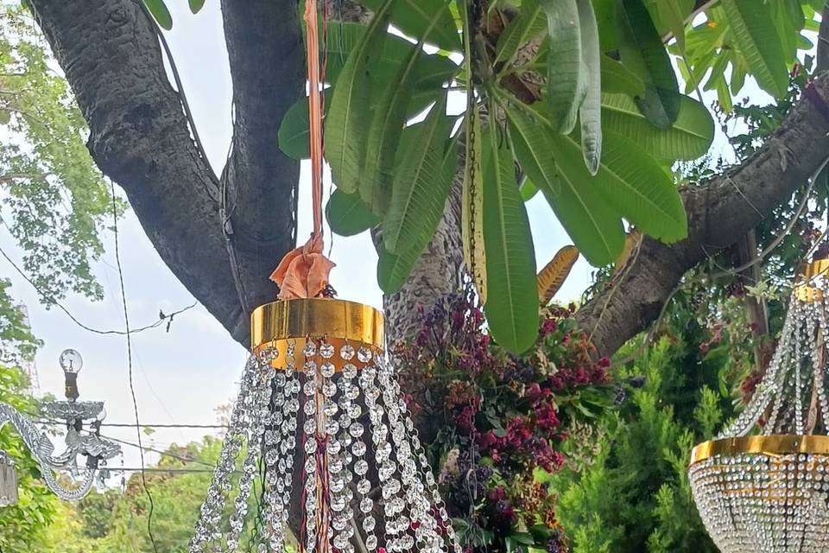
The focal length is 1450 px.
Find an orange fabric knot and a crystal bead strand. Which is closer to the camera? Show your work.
Orange fabric knot: pixel (303, 271), depth: about 183.3 cm
Crystal bead strand: pixel (763, 390), depth: about 270.0 cm
Compare the depths: 183.3 < 270.0
Answer: orange fabric knot
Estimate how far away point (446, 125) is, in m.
2.395
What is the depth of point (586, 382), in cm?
271.4
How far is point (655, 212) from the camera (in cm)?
248.1
